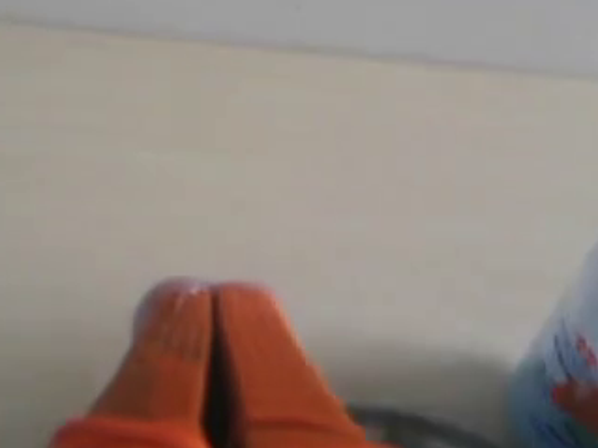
Seen from the camera, the surface at (570, 195) lies at a depth of 663 mm.
The distance from the camera to the surface at (66, 17) exceeds that to the surface at (240, 385) by 529 mm.
Relative to the camera, the surface at (302, 42) sits at a depth of 680 mm.
In camera coordinates, the surface at (285, 357) has a depth of 100 mm.
